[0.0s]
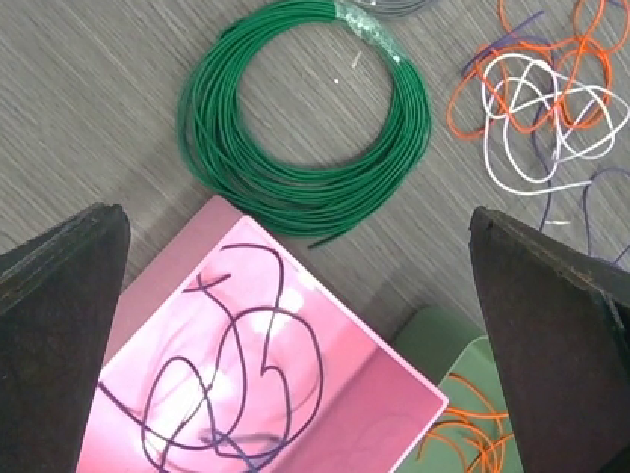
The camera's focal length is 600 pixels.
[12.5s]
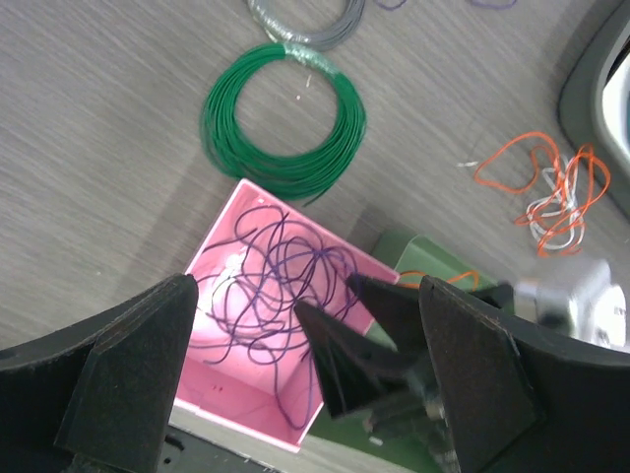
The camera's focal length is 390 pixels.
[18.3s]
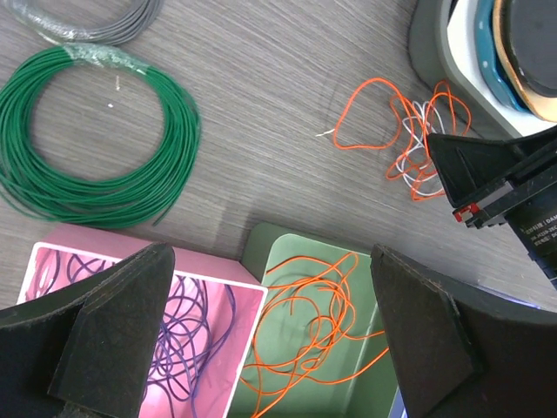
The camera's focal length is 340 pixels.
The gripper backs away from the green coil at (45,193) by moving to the right.
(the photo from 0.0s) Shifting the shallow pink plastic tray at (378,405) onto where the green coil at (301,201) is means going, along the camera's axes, 4.3 cm to the left, 11.2 cm up and 0.8 cm forward.
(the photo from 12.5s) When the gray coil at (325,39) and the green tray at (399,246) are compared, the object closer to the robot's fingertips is the green tray.
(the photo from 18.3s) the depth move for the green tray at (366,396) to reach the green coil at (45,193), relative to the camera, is closer
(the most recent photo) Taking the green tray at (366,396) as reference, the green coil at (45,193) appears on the left side in the photo.
